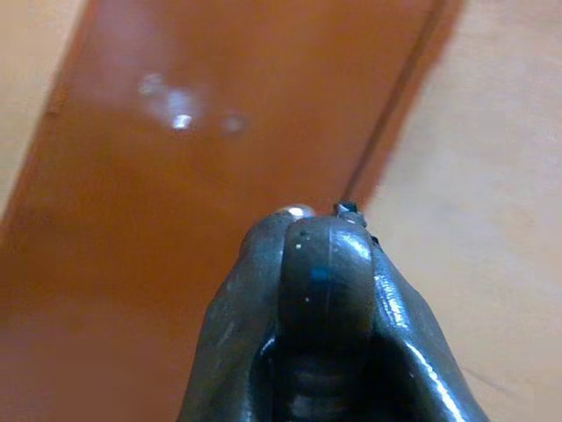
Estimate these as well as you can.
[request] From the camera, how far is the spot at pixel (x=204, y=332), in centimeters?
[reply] Close to 6.3 centimeters.
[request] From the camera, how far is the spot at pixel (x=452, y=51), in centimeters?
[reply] That's 61.7 centimeters.
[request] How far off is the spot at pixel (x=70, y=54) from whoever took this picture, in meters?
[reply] The depth is 0.953 meters.
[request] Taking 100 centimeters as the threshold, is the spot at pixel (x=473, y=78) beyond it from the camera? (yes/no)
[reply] No.
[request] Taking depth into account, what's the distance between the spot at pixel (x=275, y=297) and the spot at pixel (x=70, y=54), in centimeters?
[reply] Somewhere around 113.4 centimeters.
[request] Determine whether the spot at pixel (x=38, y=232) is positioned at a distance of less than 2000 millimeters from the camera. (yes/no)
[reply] Yes.
